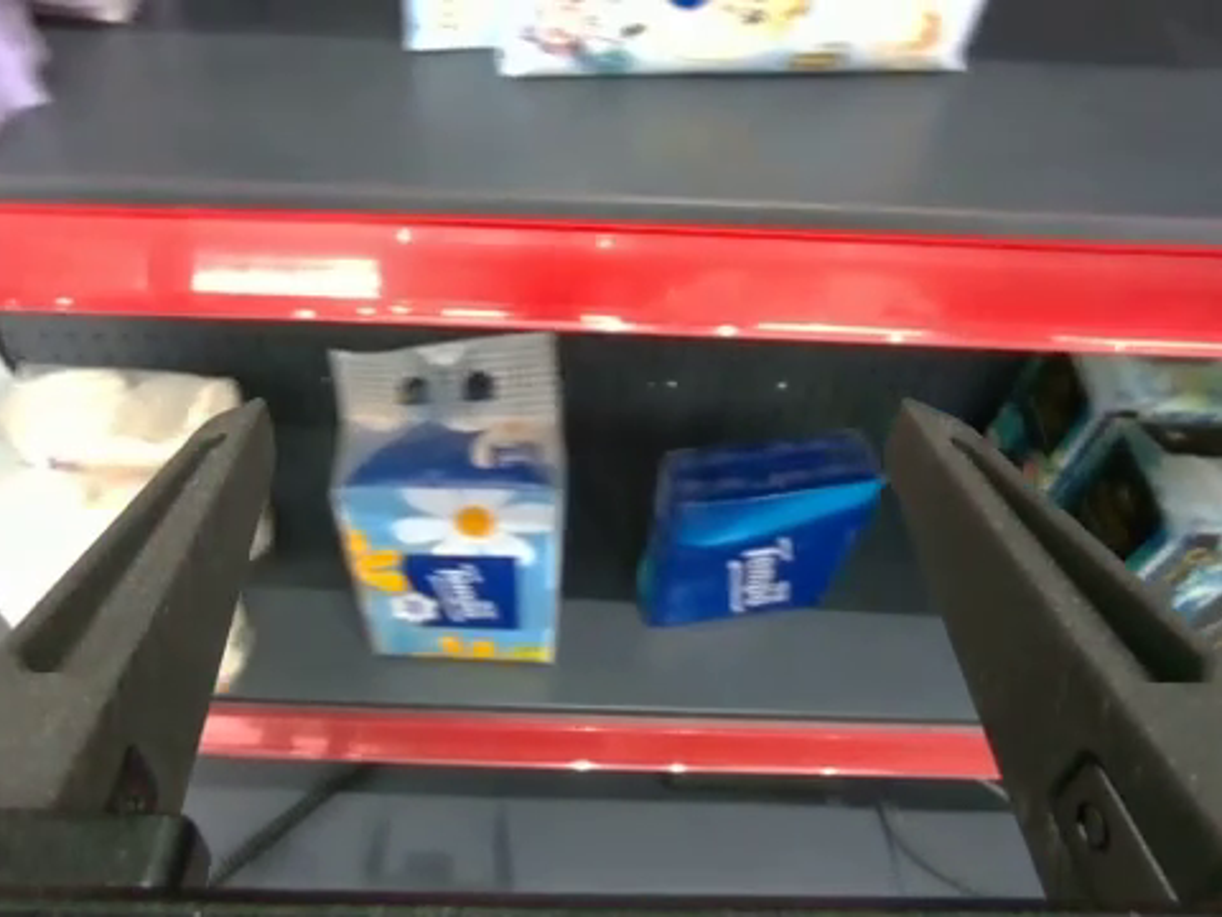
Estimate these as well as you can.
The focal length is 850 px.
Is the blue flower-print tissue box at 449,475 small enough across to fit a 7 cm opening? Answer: no
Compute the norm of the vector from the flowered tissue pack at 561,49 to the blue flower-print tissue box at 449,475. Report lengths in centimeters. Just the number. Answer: 23.7
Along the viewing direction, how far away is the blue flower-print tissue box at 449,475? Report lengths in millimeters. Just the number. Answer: 497
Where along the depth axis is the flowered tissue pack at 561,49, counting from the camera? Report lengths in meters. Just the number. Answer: 0.359
